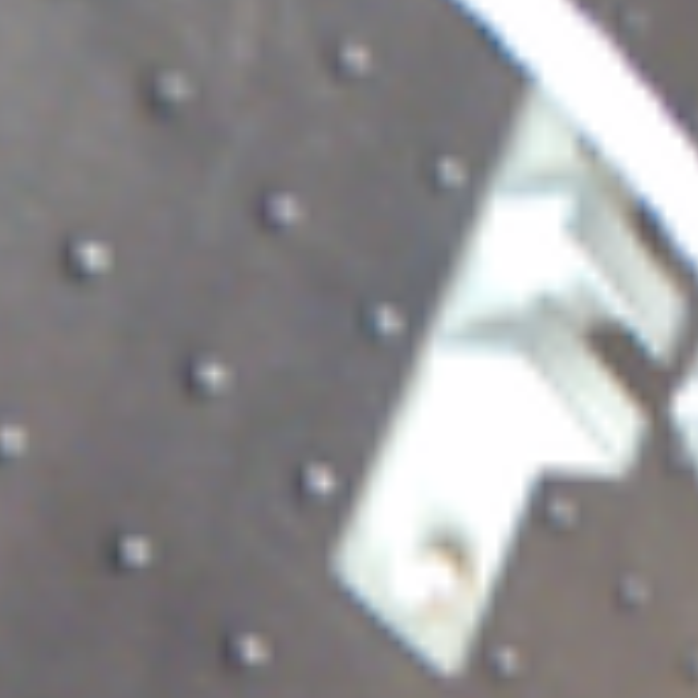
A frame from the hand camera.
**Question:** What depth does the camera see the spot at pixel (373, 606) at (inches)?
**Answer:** ~8.8in.

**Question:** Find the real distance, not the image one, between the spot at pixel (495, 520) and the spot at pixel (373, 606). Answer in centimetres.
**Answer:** ~2.7cm.

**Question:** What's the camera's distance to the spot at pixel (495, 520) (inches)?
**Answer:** ~9.2in.

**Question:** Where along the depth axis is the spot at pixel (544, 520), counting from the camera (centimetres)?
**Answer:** ~24.9cm.

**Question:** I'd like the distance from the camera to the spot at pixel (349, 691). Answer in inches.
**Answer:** ~8.7in.

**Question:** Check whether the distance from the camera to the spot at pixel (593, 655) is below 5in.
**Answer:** No.

